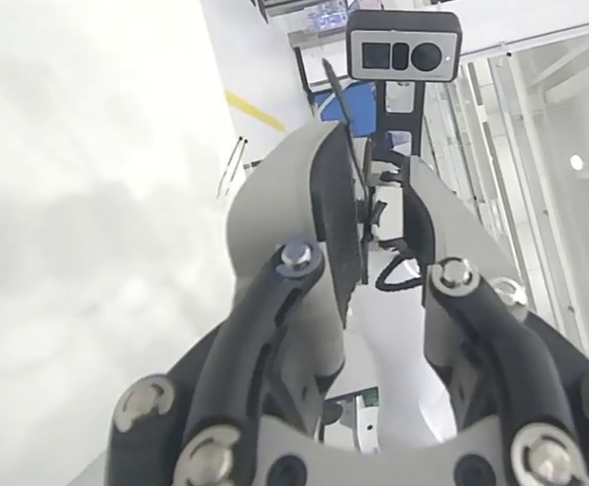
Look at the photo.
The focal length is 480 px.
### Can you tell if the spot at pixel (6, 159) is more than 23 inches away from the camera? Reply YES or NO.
NO

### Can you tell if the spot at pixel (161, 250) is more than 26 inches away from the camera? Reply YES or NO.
NO

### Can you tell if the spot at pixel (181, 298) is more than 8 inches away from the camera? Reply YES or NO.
YES

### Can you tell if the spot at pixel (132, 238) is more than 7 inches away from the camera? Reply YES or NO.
YES

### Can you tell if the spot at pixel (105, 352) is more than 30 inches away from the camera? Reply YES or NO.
NO

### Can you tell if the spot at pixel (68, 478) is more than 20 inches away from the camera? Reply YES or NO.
NO

